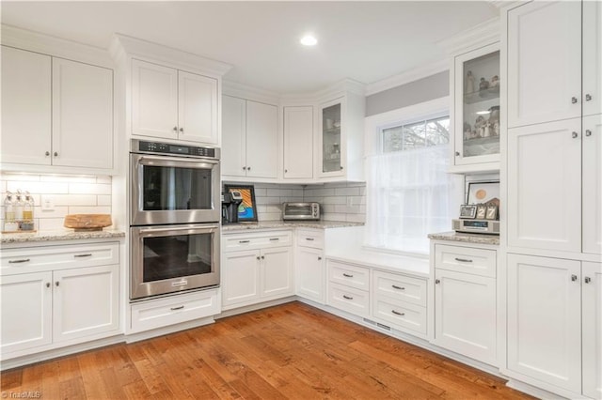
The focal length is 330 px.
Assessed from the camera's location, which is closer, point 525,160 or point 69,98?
point 525,160

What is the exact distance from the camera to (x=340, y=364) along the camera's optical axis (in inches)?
95.3

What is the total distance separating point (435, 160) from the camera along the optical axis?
3.14 m

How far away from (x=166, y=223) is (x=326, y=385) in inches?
71.5

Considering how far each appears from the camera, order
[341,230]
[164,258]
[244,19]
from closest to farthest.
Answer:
[244,19] < [164,258] < [341,230]

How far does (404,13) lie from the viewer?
2.32 meters

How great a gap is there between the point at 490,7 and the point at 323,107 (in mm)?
2016

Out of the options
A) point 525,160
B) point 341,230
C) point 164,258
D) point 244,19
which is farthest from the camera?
point 341,230

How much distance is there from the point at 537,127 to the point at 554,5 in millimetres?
688

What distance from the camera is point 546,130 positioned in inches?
76.2

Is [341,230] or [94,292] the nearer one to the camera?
[94,292]

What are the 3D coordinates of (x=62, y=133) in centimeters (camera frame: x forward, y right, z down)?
(273, -195, -54)

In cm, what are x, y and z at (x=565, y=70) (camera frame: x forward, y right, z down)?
(186, 148, -72)

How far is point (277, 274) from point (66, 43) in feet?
9.36

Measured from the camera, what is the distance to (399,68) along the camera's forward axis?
10.8 ft

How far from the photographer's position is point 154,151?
283cm

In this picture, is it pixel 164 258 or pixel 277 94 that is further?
pixel 277 94

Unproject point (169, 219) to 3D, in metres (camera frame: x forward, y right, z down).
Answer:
(2.90, -1.14, 0.17)

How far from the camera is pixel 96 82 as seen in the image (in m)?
2.87

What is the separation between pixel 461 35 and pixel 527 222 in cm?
152

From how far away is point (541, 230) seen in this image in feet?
6.41

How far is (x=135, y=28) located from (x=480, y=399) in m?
3.45

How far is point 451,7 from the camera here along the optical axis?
2248 millimetres
